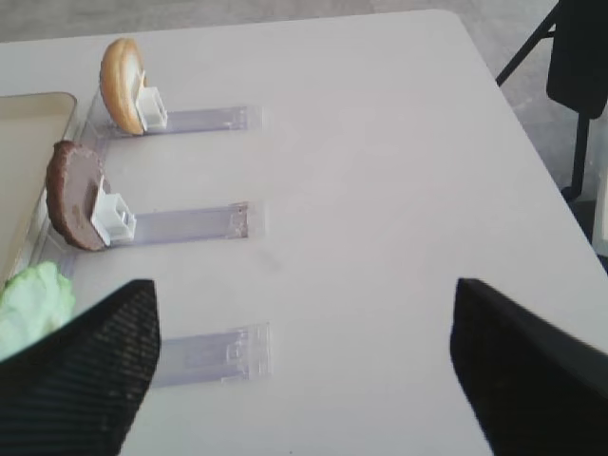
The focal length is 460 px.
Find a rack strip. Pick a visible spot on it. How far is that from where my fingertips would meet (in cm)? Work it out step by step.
Where the fingertips would meet: pixel (305, 308), depth ≈ 12.2 cm
Rack strip: pixel (214, 354), depth ≈ 34.1 cm
Ahead = object depth - fingertip depth = 34.1 - 12.2 = 21.9 cm
Right of the fingertips ≈ -6.7 cm
Down from the fingertips ≈ 7.9 cm
Straight-line distance = √(ahead² + right² + down²) = √(21.9² + (-6.7)² + 7.9²) = 24.2 cm
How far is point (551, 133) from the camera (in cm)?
167.9
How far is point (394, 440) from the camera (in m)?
0.301
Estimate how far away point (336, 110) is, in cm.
52.1
